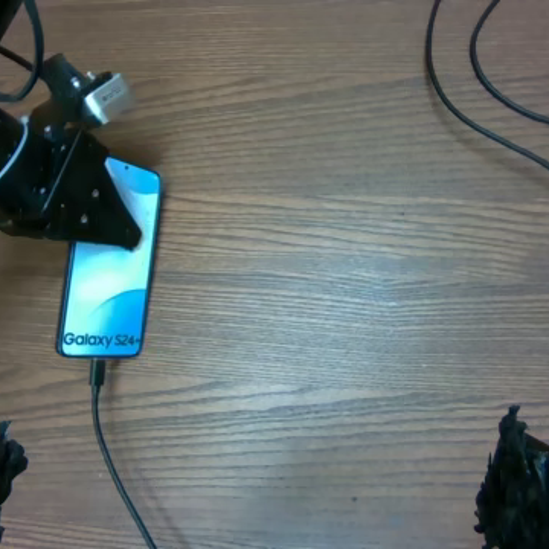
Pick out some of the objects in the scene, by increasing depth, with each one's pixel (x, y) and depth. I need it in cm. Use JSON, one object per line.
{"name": "smartphone", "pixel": [105, 295], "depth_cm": 39.8}
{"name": "black charging cable", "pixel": [98, 368], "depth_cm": 40.9}

